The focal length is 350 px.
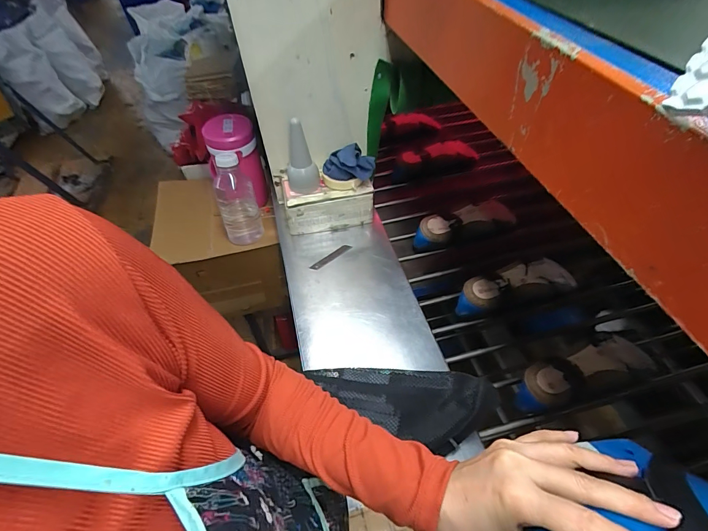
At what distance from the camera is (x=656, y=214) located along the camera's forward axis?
0.23m

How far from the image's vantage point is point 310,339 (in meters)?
0.64

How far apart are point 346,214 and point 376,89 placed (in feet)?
0.87

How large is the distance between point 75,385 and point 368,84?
0.73 m

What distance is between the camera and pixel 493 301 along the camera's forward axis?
67.0cm

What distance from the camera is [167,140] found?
91.89 inches

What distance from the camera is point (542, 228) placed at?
88.4 cm

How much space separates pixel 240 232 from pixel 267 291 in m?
0.23

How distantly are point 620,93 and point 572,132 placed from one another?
2.01 inches

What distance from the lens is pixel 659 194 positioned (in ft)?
0.73

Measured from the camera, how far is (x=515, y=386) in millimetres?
615

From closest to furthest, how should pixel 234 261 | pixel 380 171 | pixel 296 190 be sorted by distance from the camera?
pixel 296 190, pixel 234 261, pixel 380 171

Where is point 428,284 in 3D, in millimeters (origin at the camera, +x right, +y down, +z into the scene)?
(196, 51, 925)

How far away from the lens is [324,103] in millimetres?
700

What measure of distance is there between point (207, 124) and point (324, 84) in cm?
30.3

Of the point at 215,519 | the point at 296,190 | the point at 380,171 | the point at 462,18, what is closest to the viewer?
the point at 215,519

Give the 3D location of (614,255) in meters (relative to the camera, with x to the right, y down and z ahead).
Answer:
(0.194, -0.007, 0.262)

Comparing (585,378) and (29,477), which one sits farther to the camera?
(585,378)

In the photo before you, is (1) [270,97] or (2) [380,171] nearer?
(1) [270,97]

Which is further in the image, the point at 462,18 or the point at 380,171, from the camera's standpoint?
the point at 380,171

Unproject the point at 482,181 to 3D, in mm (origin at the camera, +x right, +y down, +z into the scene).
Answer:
(378, -246, 1035)

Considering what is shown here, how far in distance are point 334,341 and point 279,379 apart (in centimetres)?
29.6

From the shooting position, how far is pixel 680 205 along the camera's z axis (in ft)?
0.69
